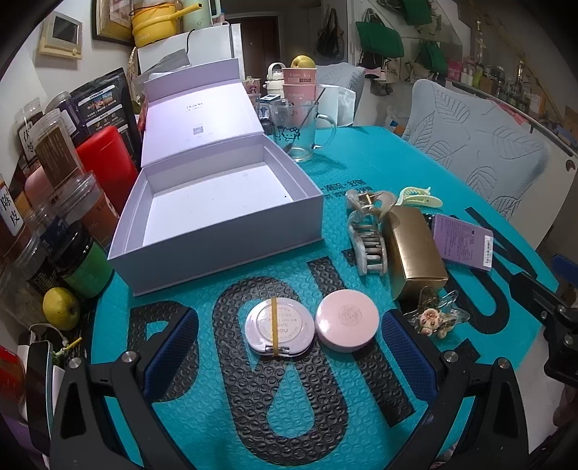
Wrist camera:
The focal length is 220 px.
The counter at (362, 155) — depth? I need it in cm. 39.4 cm
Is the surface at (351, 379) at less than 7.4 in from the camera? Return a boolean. true
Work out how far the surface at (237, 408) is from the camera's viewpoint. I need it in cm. 12.7 cm
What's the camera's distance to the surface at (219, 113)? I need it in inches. 13.8 in
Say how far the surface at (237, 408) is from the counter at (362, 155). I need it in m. 0.438 m
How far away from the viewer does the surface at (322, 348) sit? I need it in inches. 6.3 in
